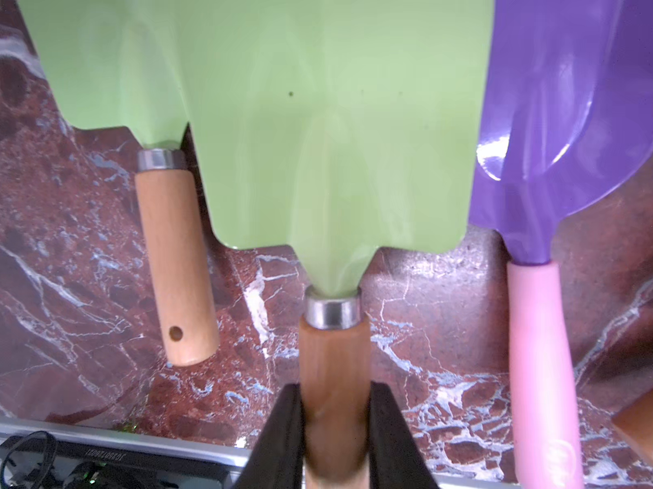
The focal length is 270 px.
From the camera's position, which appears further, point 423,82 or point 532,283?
point 532,283

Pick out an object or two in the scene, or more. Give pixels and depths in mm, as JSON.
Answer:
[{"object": "green shovel", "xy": [336, 148], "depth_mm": 73}, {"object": "purple shovel", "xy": [582, 105], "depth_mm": 86}]

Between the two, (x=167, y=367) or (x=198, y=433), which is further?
(x=198, y=433)

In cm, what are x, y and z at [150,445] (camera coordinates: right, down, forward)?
(-13.6, 14.6, 21.8)

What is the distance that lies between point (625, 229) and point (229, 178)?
155mm

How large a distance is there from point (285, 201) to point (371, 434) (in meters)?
0.064

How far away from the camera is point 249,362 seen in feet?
0.557

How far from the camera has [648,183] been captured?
4.01 inches

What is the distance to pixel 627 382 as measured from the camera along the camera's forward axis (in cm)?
13.4

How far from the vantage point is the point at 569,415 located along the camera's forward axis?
0.113 m

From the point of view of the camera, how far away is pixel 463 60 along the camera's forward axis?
6.3 cm

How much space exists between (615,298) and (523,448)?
0.251 ft

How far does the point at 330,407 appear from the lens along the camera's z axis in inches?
2.99

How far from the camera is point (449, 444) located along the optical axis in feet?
0.550

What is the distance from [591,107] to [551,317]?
7.3 cm

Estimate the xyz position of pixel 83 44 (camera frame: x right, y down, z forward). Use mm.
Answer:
(-96, -74, 111)

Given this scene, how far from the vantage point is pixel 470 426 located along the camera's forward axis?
0.525 ft

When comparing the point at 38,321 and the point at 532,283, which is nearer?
the point at 532,283
